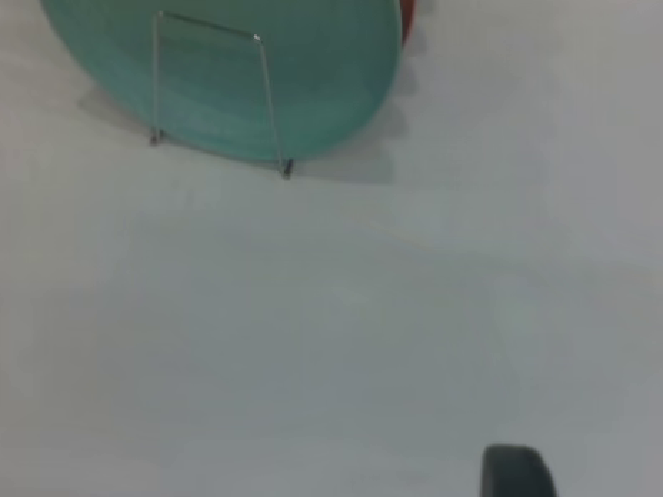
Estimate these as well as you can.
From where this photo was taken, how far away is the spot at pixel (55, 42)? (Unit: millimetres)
It's 578 millimetres away.

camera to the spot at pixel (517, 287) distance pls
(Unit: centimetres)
Estimated at 49.2 centimetres.

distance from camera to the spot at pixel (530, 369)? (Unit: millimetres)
Depth: 463 millimetres.

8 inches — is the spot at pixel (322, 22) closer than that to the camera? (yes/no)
no

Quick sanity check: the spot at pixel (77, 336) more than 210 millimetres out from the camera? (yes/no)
yes

